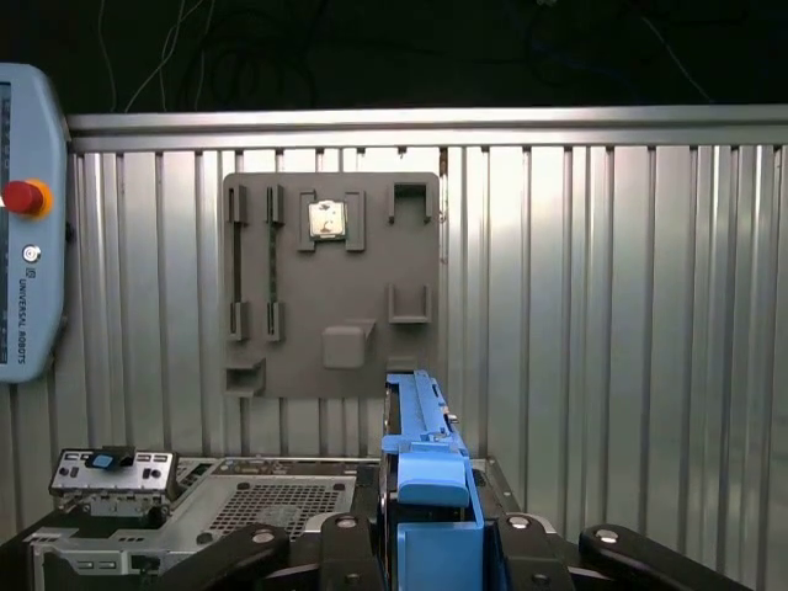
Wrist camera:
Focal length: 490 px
[request] Farther one, the disk or the grey fixture plate?
A: the disk
B: the grey fixture plate
[reply] B
[request] is the grey fixture plate thinner than 49cm across
A: Yes
B: No
[reply] A
[request] Depth to the teach pendant, please.
A: 4.6cm
B: 44.5cm
C: 20.9cm
D: 9.8cm
[reply] B
